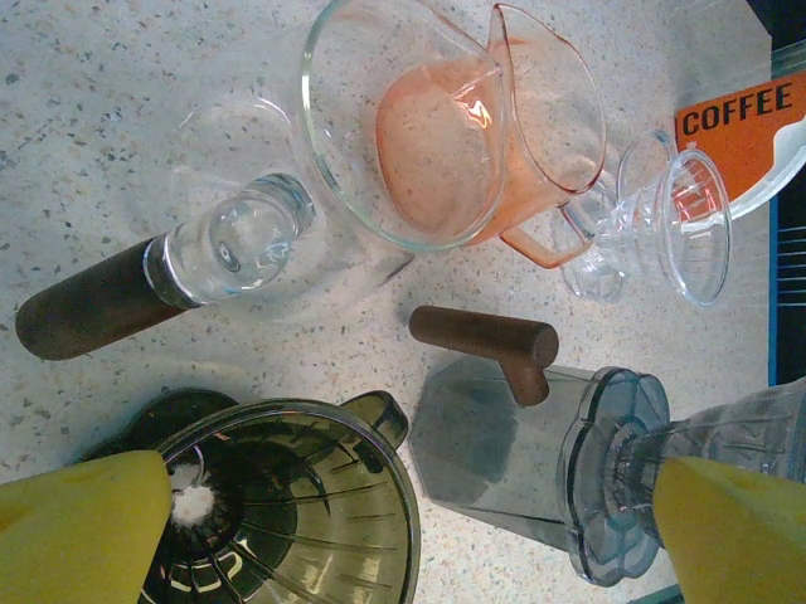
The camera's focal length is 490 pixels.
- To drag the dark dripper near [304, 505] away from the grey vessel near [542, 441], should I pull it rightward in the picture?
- No
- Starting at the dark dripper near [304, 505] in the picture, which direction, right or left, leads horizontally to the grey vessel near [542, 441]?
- Right
